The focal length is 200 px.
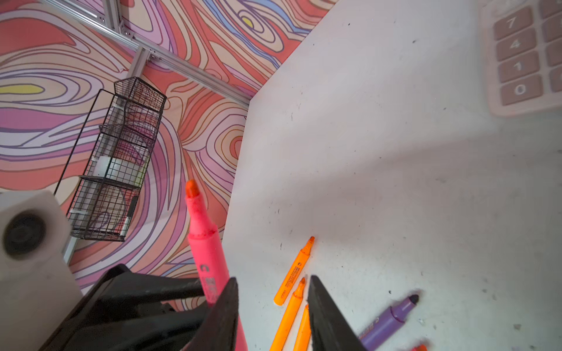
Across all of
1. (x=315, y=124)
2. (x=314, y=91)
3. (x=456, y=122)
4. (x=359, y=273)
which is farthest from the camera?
(x=314, y=91)

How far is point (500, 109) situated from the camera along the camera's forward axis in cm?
14.7

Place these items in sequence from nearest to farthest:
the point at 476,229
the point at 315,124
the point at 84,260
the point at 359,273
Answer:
the point at 476,229
the point at 359,273
the point at 315,124
the point at 84,260

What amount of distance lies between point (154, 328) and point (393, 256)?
204mm

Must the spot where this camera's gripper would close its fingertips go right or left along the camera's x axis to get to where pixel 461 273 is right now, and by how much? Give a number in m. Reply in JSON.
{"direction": "right", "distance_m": 0.149}

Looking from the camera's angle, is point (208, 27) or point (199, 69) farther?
point (199, 69)

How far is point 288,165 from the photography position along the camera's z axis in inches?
15.90

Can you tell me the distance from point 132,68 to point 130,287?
27.08 inches

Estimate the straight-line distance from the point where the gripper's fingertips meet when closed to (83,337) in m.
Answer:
0.10

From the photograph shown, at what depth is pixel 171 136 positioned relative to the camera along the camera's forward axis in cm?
65.6

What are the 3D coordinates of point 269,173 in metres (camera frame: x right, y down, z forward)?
(0.000, -0.003, 0.467)

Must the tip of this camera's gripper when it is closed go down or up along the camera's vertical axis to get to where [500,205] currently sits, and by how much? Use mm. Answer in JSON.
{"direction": "up", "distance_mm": 30}

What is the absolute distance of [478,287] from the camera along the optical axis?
0.14 m

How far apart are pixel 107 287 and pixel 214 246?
0.305 feet

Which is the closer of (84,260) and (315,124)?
(315,124)

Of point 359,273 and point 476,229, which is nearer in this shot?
point 476,229

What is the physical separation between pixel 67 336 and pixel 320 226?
257mm

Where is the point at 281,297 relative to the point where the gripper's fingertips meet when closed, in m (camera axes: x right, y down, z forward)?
(0.019, 0.126, 0.206)

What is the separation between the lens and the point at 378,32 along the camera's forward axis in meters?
0.29

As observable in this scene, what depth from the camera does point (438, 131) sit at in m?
0.19

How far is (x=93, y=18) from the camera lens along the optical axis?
1.888 feet

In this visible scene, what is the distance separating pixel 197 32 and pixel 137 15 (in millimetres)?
169

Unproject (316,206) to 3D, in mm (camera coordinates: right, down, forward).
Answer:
(73, 45, 303)

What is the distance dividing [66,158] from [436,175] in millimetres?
763

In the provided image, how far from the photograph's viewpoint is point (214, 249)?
0.316 feet

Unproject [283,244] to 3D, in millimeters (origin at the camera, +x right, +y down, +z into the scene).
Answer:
(24, 116, 349)

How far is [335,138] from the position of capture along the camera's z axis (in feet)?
1.00
